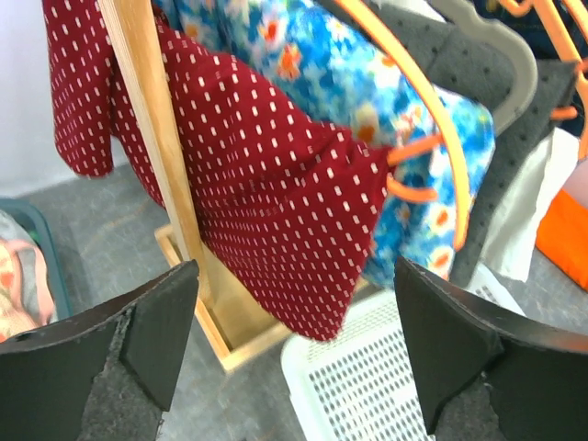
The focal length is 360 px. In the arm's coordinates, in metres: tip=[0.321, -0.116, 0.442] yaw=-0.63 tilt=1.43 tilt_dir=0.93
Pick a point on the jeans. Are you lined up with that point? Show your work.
Jeans: pixel (527, 25)
Where the gripper would land if lowered vertically: (261, 392)
Offset right in the picture ≈ 0.223 m
Offset up in the picture ≈ 0.274 m
Picture right, in the arm's axes = (cos(yaw), sin(yaw)) = (cos(-0.63), sin(-0.63)) = (0.808, -0.589)
Picture up, in the arm's axes = (-sin(yaw), cos(yaw)) = (0.589, 0.808)
Move = offset right × picture right + offset up × picture up = 0.223 × (0.808, -0.589) + 0.274 × (0.589, 0.808) = (0.342, 0.090) m
New position = tip + move = (0.321, -0.116) + (0.342, 0.090) = (0.663, -0.026) m
Length of the move = √(0.342² + 0.090²) = 0.354 m
Lined up (within 0.02 m)? 0.354 ≥ 0.02, so no
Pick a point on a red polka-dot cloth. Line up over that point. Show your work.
Red polka-dot cloth: pixel (288, 193)
Where the gripper would land if lowered vertically: (261, 392)
Offset right in the picture ≈ 0.002 m
Offset up in the picture ≈ 0.088 m
Picture right, in the arm's axes = (cos(yaw), sin(yaw)) = (cos(-0.63), sin(-0.63)) = (0.808, -0.589)
Picture up, in the arm's axes = (-sin(yaw), cos(yaw)) = (0.589, 0.808)
Move = offset right × picture right + offset up × picture up = 0.002 × (0.808, -0.589) + 0.088 × (0.589, 0.808) = (0.053, 0.070) m
New position = tip + move = (0.321, -0.116) + (0.053, 0.070) = (0.374, -0.046) m
Length of the move = √(0.053² + 0.070²) = 0.088 m
Already lined up (within 0.02 m)? 0.088 ≥ 0.02, so no
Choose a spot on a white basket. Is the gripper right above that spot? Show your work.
White basket: pixel (350, 383)
Where the gripper would land if lowered vertically: (261, 392)
Offset right in the picture ≈ 0.129 m
Offset up in the picture ≈ 0.013 m
Picture right, in the arm's axes = (cos(yaw), sin(yaw)) = (cos(-0.63), sin(-0.63)) = (0.808, -0.589)
Picture up, in the arm's axes = (-sin(yaw), cos(yaw)) = (0.589, 0.808)
Move = offset right × picture right + offset up × picture up = 0.129 × (0.808, -0.589) + 0.013 × (0.589, 0.808) = (0.112, -0.065) m
New position = tip + move = (0.321, -0.116) + (0.112, -0.065) = (0.433, -0.181) m
Length of the move = √(0.112² + (-0.065)²) = 0.129 m
Lined up (within 0.02 m)? 0.129 ≥ 0.02, so no
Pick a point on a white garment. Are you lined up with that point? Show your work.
White garment: pixel (509, 245)
Where the gripper would land if lowered vertically: (261, 392)
Offset right in the picture ≈ 0.245 m
Offset up in the picture ≈ 0.113 m
Picture right, in the arm's axes = (cos(yaw), sin(yaw)) = (cos(-0.63), sin(-0.63)) = (0.808, -0.589)
Picture up, in the arm's axes = (-sin(yaw), cos(yaw)) = (0.589, 0.808)
Move = offset right × picture right + offset up × picture up = 0.245 × (0.808, -0.589) + 0.113 × (0.589, 0.808) = (0.265, -0.053) m
New position = tip + move = (0.321, -0.116) + (0.265, -0.053) = (0.586, -0.169) m
Length of the move = √(0.265² + (-0.053)²) = 0.270 m
Lined up (within 0.02 m)? 0.270 ≥ 0.02, so no
